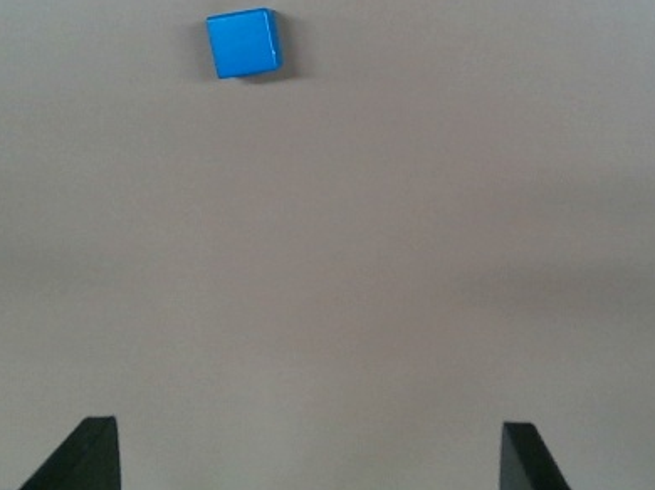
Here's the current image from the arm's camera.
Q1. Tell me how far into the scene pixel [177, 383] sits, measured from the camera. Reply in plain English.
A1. The z-distance from the camera to pixel [177, 383] is 0.667 m.

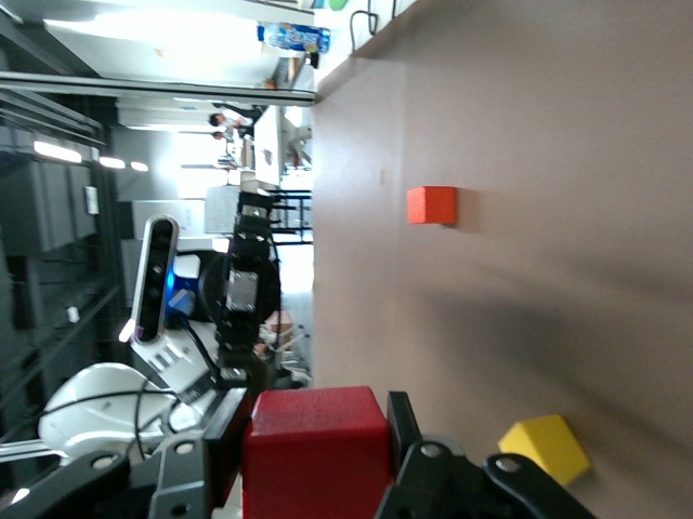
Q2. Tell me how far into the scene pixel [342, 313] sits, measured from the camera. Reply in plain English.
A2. The z-distance from the camera to pixel [342, 313] is 1.158 m.

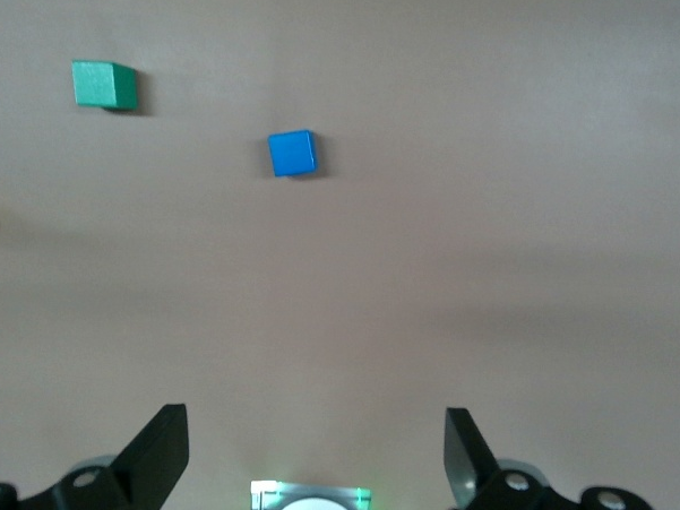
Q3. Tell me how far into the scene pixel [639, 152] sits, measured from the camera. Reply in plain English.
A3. The z-distance from the camera to pixel [639, 152] is 0.549 m.

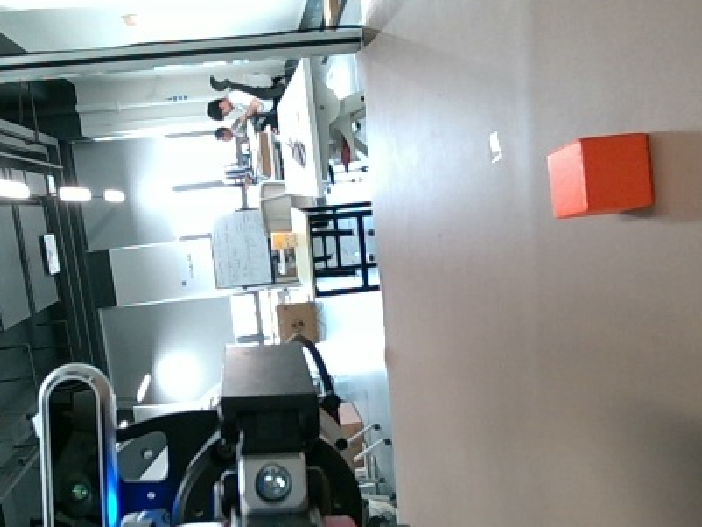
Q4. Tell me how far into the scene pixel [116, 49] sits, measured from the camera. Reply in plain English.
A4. The z-distance from the camera to pixel [116, 49] is 1.284 m.

